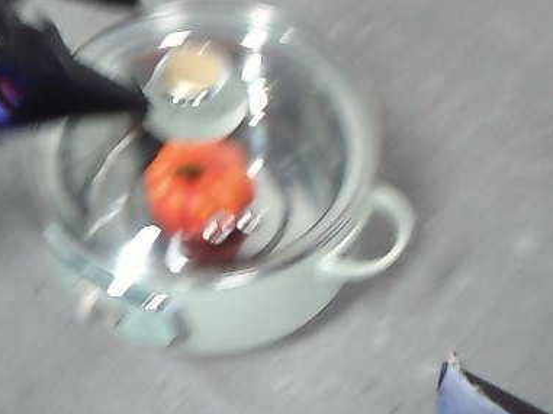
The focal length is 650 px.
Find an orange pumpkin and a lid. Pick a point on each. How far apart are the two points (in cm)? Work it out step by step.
Orange pumpkin: pixel (198, 182), depth ≈ 46.8 cm
Lid: pixel (218, 66), depth ≈ 40.7 cm
Difference across the image ≈ 6.7 cm
Depth difference = 46.8 - 40.7 = 6.1 cm
Distance = √(difference across the image² + depth difference²) = √(6.7² + 6.1²) = 9.1 cm
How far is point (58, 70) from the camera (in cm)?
36.1
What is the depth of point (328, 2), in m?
0.696
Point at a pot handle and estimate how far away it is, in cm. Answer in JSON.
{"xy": [385, 202], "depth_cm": 43.6}
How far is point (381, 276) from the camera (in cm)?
53.9
